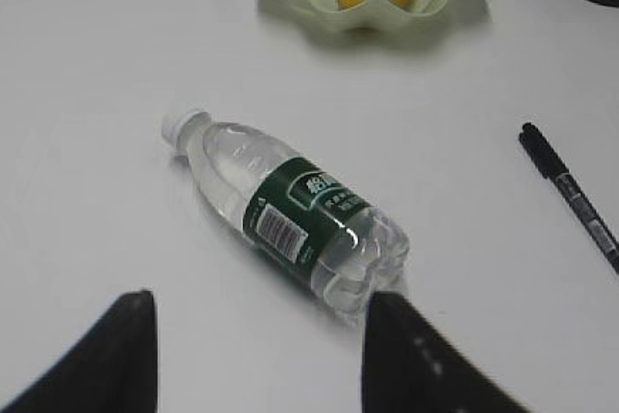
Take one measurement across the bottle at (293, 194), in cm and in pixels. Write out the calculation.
True span ≈ 5.8 cm
Edge pixels: (253, 244), (317, 166)
Span in the image = √((317 − 253)² + (244 − 166)²) = 101 px
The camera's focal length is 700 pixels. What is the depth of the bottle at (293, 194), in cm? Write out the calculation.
Depth = focal length × true span / span in the image = 700 × 5.8 / 101 = 40.2 cm
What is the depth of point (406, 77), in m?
0.532
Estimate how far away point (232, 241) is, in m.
0.429
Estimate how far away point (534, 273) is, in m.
0.412
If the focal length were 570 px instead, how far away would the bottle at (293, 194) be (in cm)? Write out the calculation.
Depth = focal length × true span / span in the image = 570 × 5.8 / 101 = 32.7 cm
